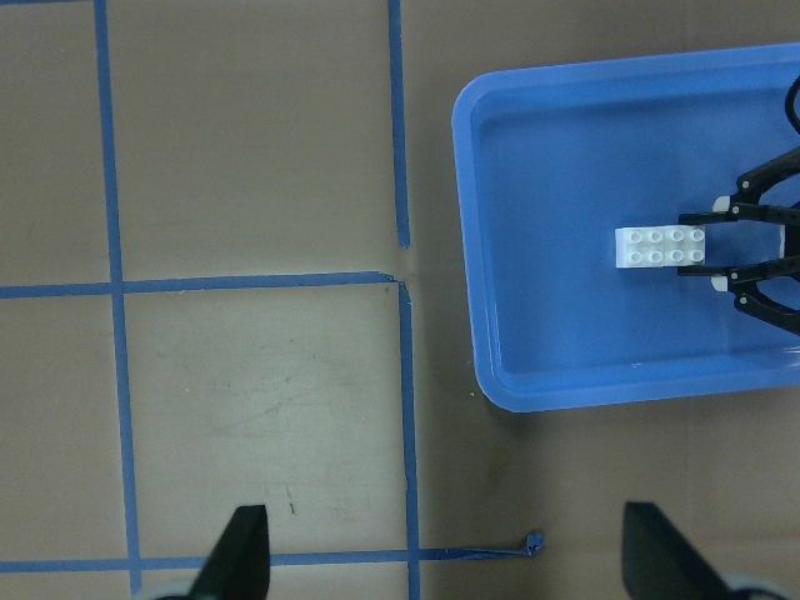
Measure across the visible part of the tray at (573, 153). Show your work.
True size ≈ 26.3 cm
Edge pixels: (623, 60), (654, 397)
Size in pixels = sqrt((654 - 623)^2 + (397 - 60)^2) = 338 px
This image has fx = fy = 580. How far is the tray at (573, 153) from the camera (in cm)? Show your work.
Distance = focal length * true size / size in pixels = 580 * 26.3 / 338 = 45.1 cm
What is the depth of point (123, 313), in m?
0.490
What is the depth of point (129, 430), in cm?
49.6
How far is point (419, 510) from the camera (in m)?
0.499
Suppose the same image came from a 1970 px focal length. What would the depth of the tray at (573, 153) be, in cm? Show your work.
Distance = focal length * true size / size in pixels = 1970 * 26.3 / 338 = 153.3 cm
